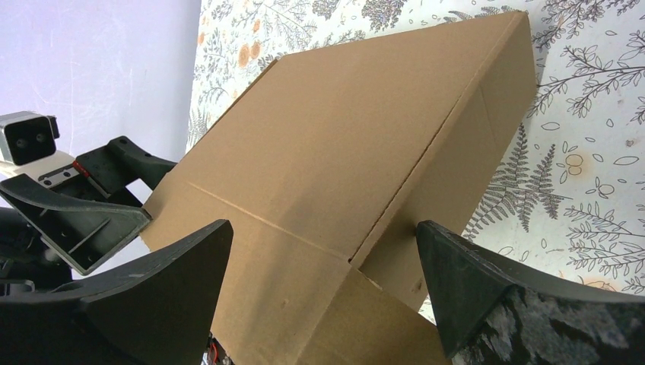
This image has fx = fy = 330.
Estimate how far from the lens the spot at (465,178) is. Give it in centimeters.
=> Roughly 17.4 centimeters from the viewpoint.
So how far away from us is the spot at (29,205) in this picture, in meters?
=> It's 0.273 meters away.
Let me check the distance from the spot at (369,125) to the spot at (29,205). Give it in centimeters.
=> Around 29.3 centimeters, point to point.
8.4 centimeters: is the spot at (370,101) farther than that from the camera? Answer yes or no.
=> Yes
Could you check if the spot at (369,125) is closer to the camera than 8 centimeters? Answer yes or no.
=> No
